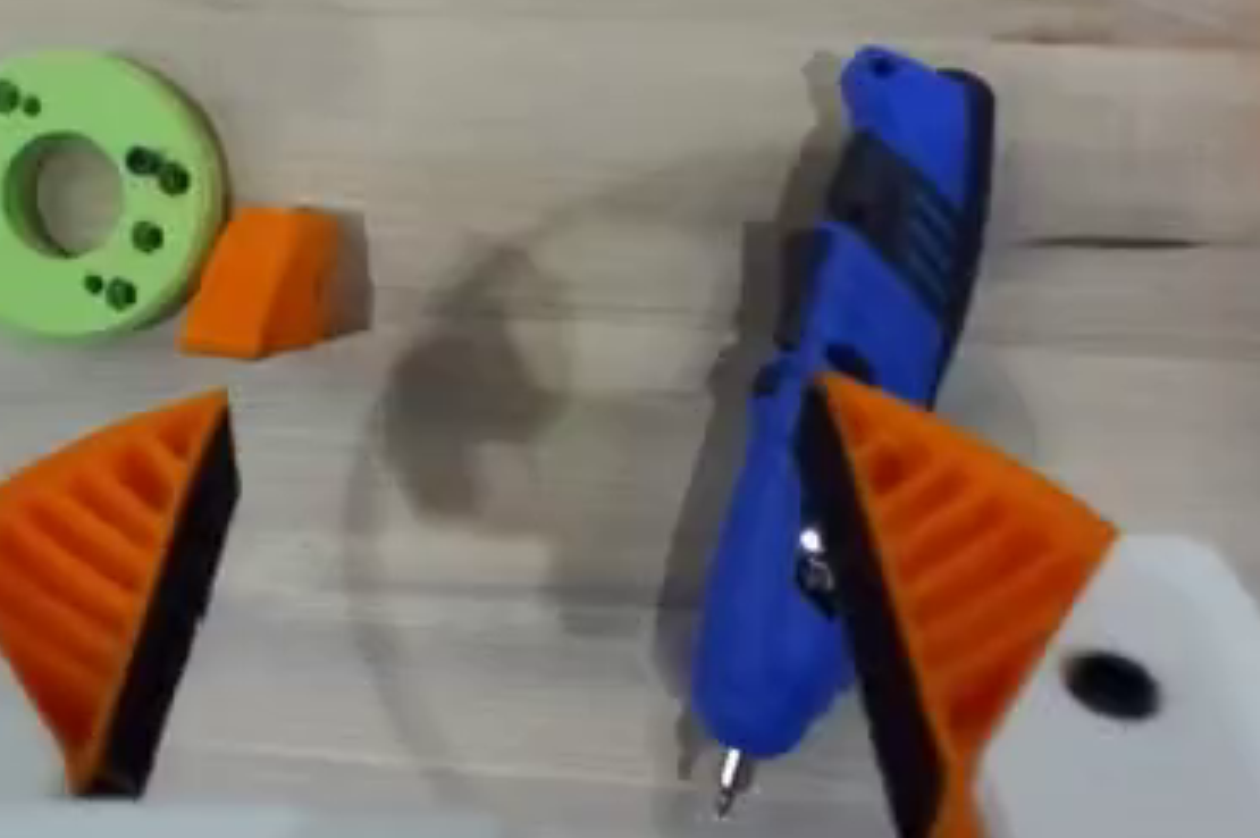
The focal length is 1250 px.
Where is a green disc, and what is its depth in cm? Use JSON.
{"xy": [52, 97], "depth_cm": 37.3}
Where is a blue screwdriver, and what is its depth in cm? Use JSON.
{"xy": [893, 240], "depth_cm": 34.3}
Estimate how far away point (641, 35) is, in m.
0.381
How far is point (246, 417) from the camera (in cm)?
39.3
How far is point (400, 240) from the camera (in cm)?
38.9
